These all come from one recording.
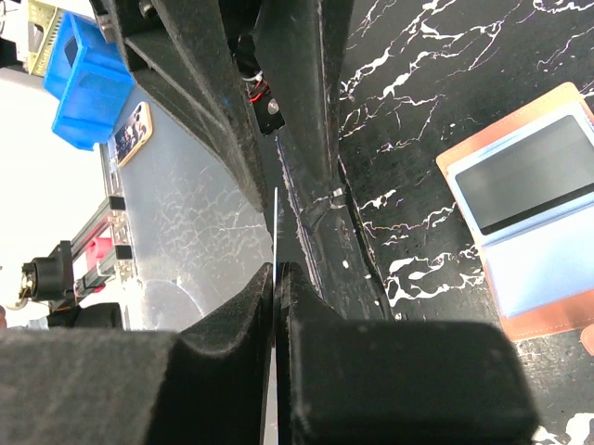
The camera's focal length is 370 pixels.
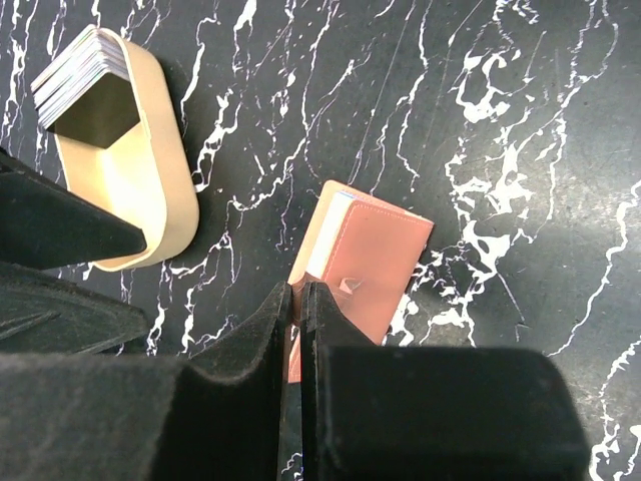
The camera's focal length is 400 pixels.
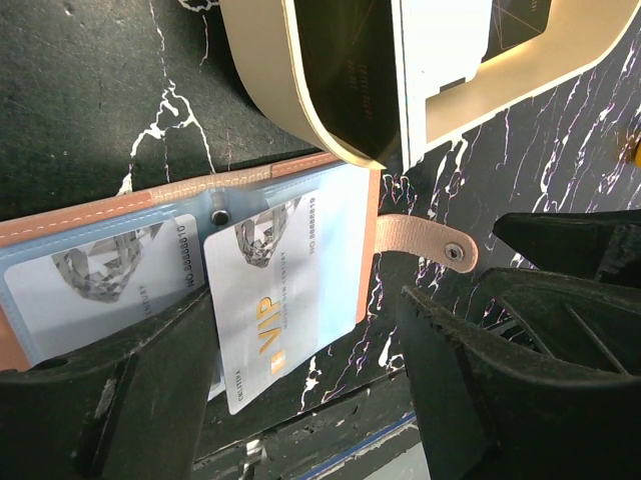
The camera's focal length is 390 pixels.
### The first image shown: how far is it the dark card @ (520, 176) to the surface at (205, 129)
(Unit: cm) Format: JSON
{"result_cm": 22.8}

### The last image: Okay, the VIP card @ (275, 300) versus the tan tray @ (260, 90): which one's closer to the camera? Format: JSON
{"result": "tan tray"}

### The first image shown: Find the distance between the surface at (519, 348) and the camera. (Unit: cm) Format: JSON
{"result_cm": 27.1}

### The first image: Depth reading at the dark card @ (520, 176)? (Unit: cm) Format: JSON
{"result_cm": 26.2}

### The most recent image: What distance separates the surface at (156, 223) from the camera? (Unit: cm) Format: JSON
{"result_cm": 12.4}

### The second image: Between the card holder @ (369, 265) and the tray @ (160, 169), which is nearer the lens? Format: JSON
{"result": "card holder"}

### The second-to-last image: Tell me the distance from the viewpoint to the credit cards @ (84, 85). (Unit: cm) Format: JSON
{"result_cm": 29.3}

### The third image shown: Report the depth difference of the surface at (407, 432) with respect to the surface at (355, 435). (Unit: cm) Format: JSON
{"result_cm": 5.1}

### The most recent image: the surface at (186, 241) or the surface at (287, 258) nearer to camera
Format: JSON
{"result": "surface at (186, 241)"}

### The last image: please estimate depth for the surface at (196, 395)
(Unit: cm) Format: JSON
{"result_cm": 11.8}

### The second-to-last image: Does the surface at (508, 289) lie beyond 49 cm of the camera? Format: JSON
{"result": false}

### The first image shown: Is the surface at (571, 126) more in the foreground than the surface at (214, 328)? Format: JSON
{"result": false}

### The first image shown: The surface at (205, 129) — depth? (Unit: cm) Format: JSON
{"result_cm": 14.9}

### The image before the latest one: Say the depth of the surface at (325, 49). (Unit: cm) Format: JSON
{"result_cm": 27.5}

